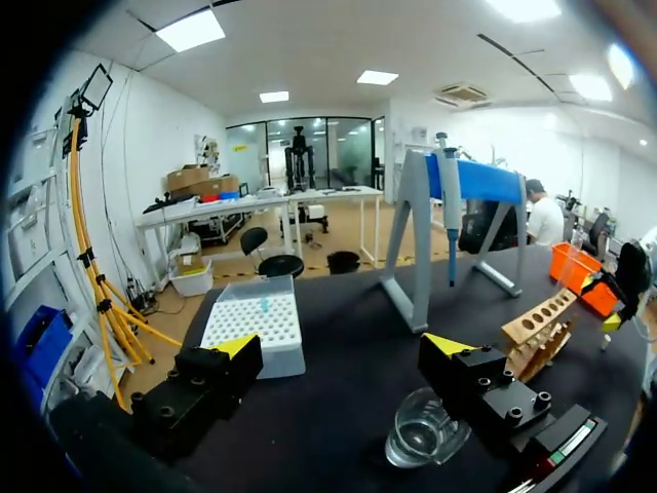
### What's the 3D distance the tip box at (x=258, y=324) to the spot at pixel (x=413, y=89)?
15.4 ft

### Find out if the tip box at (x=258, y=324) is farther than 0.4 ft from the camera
yes

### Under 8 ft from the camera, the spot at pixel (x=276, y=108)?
no

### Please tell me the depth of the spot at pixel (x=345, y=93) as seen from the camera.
12.4 ft

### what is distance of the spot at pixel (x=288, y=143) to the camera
16.5 ft

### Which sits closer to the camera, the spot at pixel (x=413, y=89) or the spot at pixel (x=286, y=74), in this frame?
the spot at pixel (x=286, y=74)

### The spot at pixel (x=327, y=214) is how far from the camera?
13.6 ft

